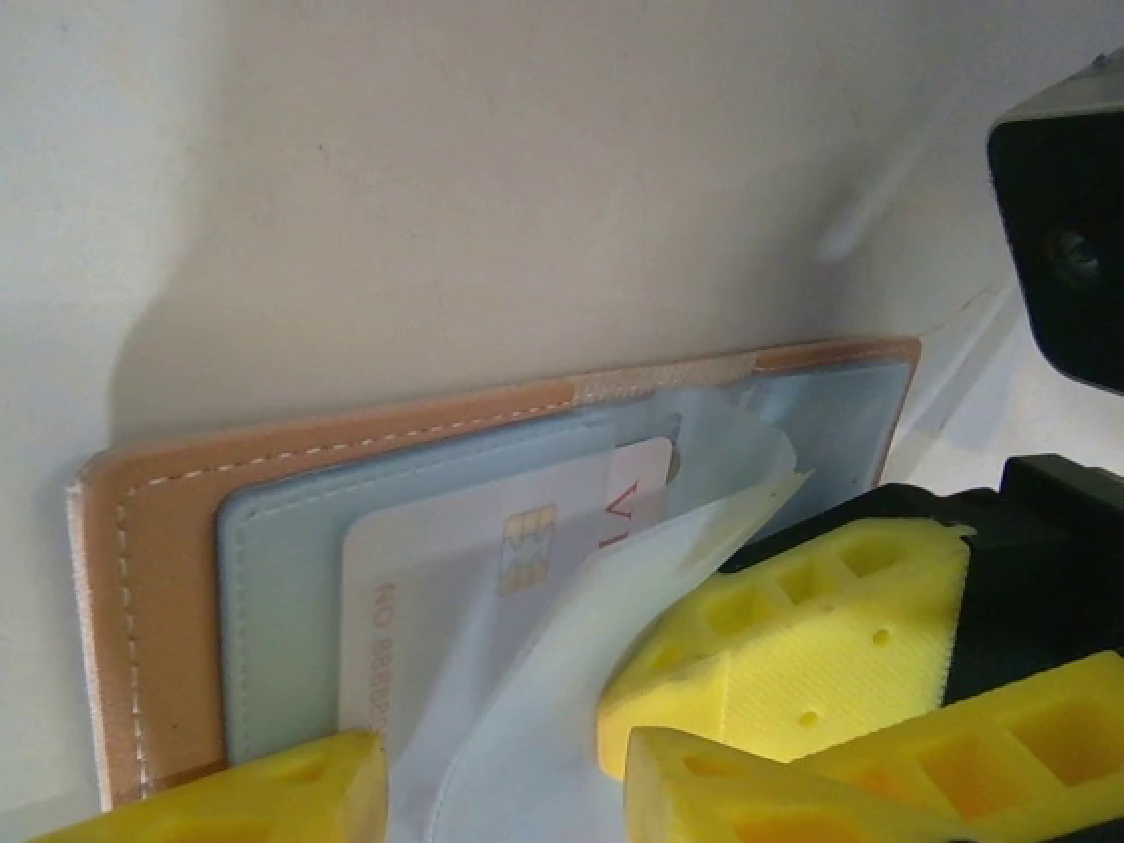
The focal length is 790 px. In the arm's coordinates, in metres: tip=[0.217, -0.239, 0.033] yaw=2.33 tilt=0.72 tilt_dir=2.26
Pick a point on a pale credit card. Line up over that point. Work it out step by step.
Pale credit card: at (448, 577)
Where the gripper would land: (431, 704)
Offset right in the image ≈ 0.003 m
Offset up in the image ≈ 0.019 m
Image right, in the arm's axes = (cos(yaw), sin(yaw)) = (cos(2.33), sin(2.33)) = (-0.688, 0.725)
Image up, in the arm's axes = (-sin(yaw), cos(yaw)) = (-0.725, -0.688)
Move = offset right * image right + offset up * image up = 0.003 * (-0.688, 0.725) + 0.019 * (-0.725, -0.688) = (-0.016, -0.011) m
Target = tip + move = (0.217, -0.239) + (-0.016, -0.011) = (0.201, -0.250) m
Distance to move = sqrt((-0.016)^2 + (-0.011)^2) = 0.019 m
Lined up to begin with (within 0.02 m)? 0.019 < 0.02, so yes
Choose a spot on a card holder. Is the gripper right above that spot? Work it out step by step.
Card holder: at (150, 597)
Where the gripper would land: (431, 704)
Offset right in the image ≈ -0.030 m
Offset up in the image ≈ 0.032 m
Image right, in the arm's axes = (cos(yaw), sin(yaw)) = (cos(2.33), sin(2.33)) = (-0.688, 0.725)
Image up, in the arm's axes = (-sin(yaw), cos(yaw)) = (-0.725, -0.688)
Move = offset right * image right + offset up * image up = -0.030 * (-0.688, 0.725) + 0.032 * (-0.725, -0.688) = (-0.003, -0.044) m
Target = tip + move = (0.217, -0.239) + (-0.003, -0.044) = (0.214, -0.283) m
Distance to move = sqrt((-0.003)^2 + (-0.044)^2) = 0.044 m
Lined up (within 0.02 m)? 0.044 >= 0.02, so no
